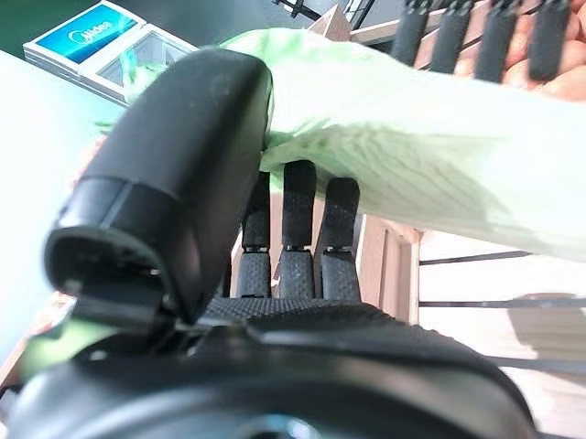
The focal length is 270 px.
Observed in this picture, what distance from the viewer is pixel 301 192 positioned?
12.4 centimetres

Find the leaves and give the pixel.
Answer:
(412, 155)

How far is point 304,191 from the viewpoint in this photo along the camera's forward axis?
124 mm

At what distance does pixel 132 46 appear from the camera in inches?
47.26
